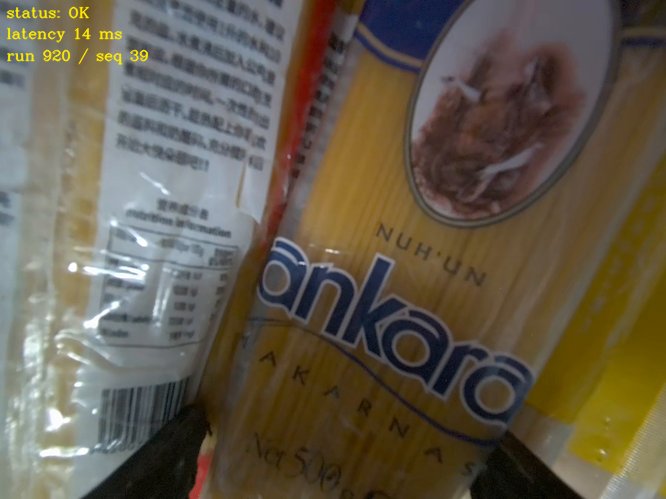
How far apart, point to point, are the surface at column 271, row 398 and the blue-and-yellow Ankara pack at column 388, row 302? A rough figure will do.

Approximately 41 mm.

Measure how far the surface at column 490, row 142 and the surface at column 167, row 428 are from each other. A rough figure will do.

Approximately 109 mm.

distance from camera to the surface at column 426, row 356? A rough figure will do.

Approximately 71 mm.

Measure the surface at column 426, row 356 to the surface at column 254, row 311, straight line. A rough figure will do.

Approximately 48 mm.

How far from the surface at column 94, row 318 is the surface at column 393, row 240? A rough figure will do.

Approximately 77 mm.

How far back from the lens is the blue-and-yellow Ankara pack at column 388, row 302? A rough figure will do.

Approximately 72 mm.

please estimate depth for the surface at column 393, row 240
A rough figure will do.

Approximately 71 mm.

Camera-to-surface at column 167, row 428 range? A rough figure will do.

Approximately 77 mm.

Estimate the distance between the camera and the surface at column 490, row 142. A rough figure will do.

Approximately 65 mm.

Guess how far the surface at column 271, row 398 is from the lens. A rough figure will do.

Approximately 77 mm.

